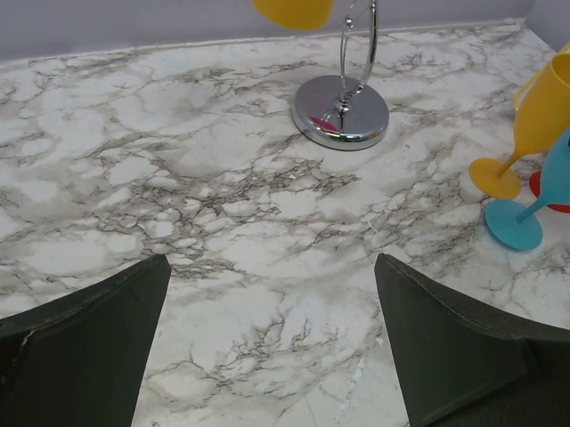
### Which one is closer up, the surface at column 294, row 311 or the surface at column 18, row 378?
the surface at column 18, row 378

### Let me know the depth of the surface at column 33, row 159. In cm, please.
42.6 cm

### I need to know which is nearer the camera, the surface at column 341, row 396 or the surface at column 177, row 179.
the surface at column 341, row 396

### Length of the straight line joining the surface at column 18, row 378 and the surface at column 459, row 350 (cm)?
9.1 cm

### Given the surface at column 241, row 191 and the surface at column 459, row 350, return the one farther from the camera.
the surface at column 241, row 191

